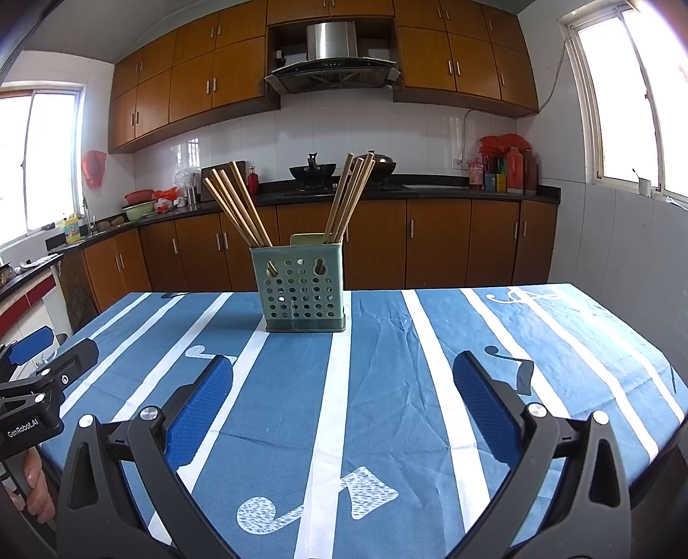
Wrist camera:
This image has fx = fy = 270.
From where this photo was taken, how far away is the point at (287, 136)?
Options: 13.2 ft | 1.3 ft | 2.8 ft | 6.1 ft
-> 6.1 ft
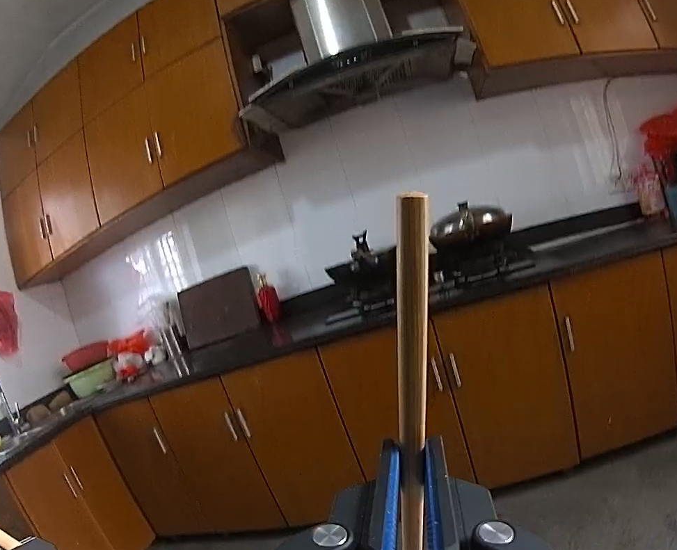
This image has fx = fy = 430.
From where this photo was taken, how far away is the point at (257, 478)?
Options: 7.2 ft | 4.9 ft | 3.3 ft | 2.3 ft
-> 4.9 ft
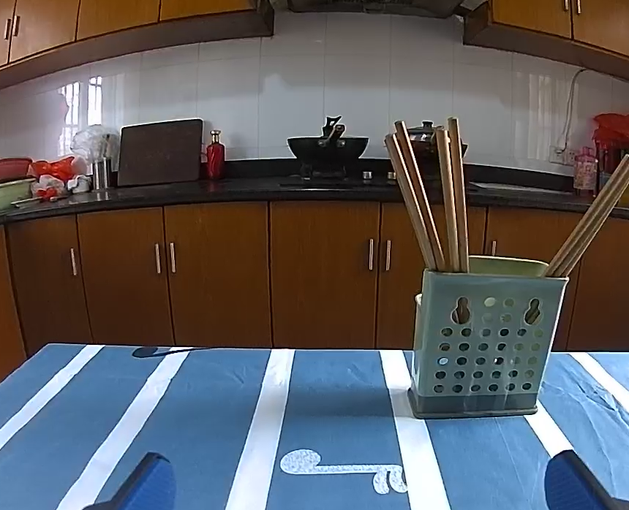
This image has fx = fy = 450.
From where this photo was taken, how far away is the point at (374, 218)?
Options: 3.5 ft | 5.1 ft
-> 5.1 ft
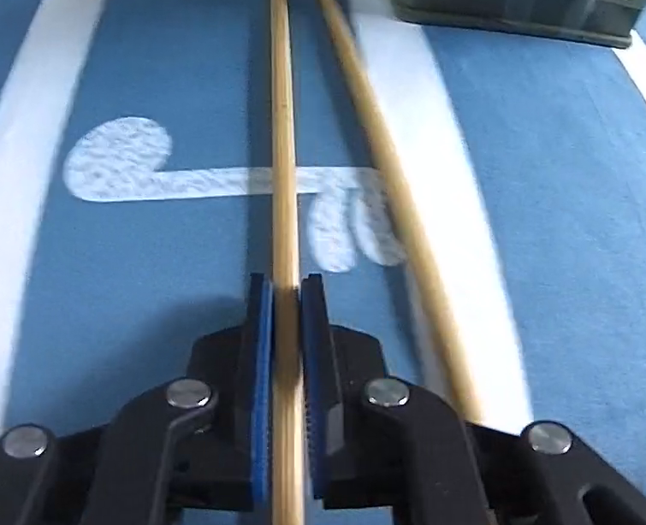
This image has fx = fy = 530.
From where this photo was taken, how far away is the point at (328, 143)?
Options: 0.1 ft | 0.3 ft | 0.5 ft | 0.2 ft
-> 0.5 ft
